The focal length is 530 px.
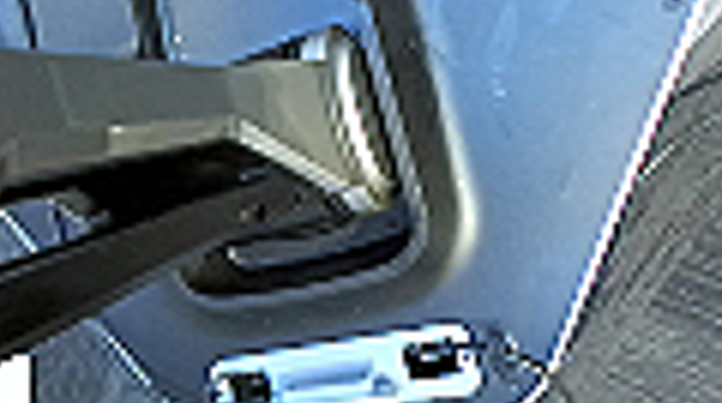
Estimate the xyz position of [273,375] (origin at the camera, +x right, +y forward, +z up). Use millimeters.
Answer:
(-71, 418, -142)

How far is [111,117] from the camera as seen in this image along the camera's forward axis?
162 mm

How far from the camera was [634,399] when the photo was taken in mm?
605

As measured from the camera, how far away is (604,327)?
60.1 centimetres

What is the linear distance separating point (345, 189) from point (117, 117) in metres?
0.163

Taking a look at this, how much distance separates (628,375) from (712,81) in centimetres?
33.1

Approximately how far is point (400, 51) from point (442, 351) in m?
0.218

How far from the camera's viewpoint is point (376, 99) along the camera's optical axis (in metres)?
0.353

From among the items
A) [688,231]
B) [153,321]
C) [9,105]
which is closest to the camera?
[9,105]

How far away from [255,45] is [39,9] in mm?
210

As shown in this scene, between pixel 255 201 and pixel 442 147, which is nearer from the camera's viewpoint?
pixel 255 201

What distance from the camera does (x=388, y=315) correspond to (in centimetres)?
39.1

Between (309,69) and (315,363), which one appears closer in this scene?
(309,69)

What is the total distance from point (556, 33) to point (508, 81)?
0.133ft

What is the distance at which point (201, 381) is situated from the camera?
44.4cm

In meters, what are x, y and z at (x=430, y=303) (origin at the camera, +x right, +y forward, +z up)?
(0.050, 0.383, -0.075)

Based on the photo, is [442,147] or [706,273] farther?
[706,273]

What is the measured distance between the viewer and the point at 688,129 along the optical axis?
553 millimetres

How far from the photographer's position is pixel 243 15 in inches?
17.26

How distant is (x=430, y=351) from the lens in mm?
384

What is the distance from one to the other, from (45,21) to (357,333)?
391 mm

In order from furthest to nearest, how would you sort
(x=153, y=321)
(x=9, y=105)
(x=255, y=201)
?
(x=153, y=321) → (x=255, y=201) → (x=9, y=105)

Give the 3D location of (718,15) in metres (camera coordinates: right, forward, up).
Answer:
(0.218, 0.332, 0.113)
